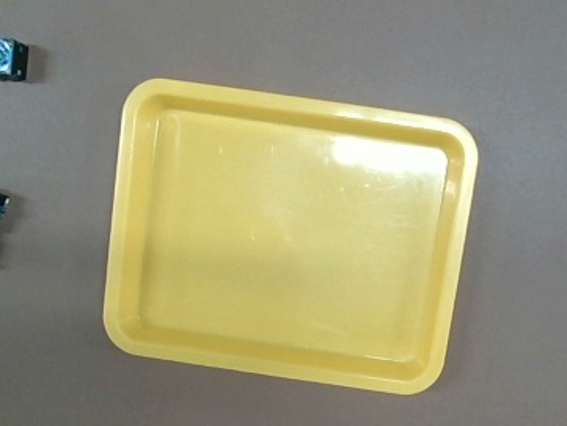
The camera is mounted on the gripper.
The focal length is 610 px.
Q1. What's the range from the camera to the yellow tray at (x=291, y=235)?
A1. 60.1cm

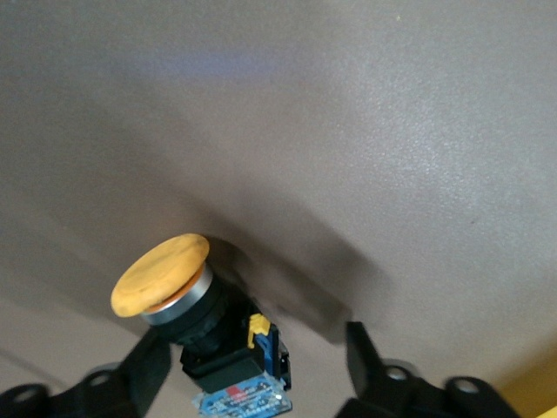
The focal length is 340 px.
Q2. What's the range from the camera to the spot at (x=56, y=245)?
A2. 13.7cm

